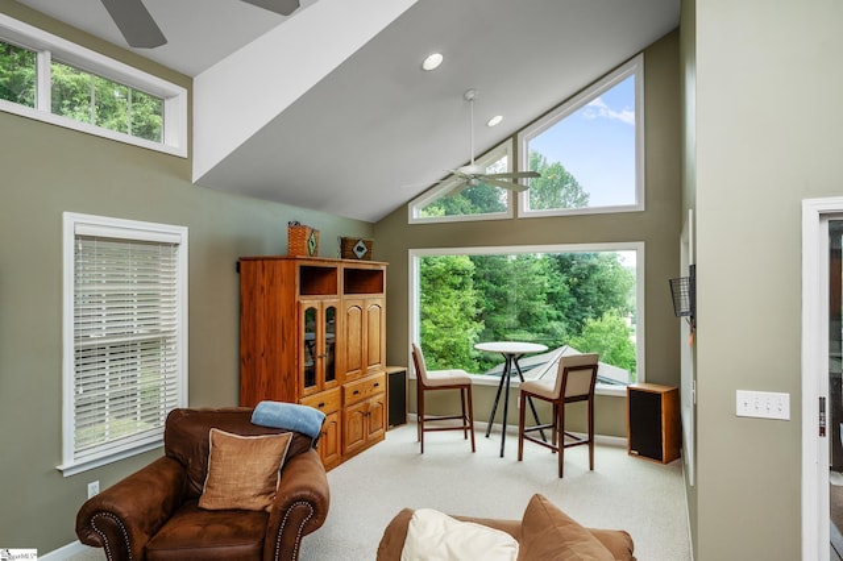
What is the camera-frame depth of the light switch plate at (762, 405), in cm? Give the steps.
Edge pixels: (735, 403), (790, 406)
Actual size parallel to the image plane ≈ 22.0 cm
Apparent size = √((790 − 735)² + (406 − 403)²) = 55 px
Focal length ≈ 500 px
Distance from the camera = focal length × actual size ÷ apparent size = 500 × 22.0 ÷ 55 = 200.0 cm
